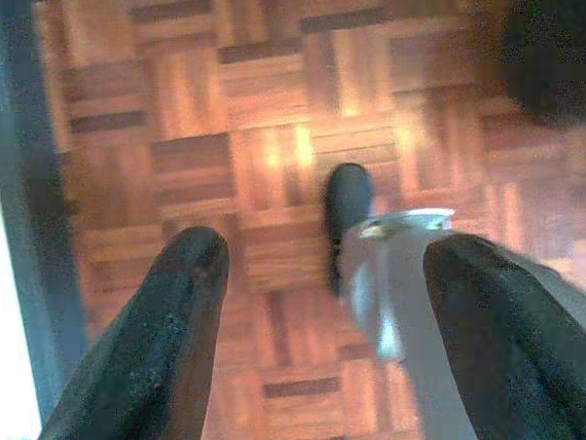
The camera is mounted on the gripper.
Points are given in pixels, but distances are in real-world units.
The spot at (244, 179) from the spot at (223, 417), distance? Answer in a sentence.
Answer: The spot at (223, 417) lies at a distance from the spot at (244, 179) of about 39 cm.
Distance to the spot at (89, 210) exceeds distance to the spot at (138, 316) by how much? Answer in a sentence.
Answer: Measured from the camera, the spot at (89, 210) sits behind the spot at (138, 316) by 59 cm.
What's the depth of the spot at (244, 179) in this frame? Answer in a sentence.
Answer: From the lens, the spot at (244, 179) is about 64 cm away.
